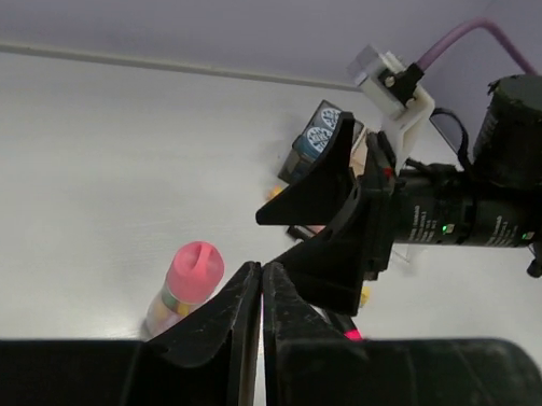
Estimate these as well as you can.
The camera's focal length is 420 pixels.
1. At what distance from the camera does point (436, 397) appear?
3.0 centimeters.
2. At what distance from the camera does point (82, 234) appear?
44.3 centimeters.
3. At what distance from the camera does point (168, 82) appear?
67.0 centimeters.
4. At what distance from the camera does point (256, 140) appear?
66.2 centimeters.
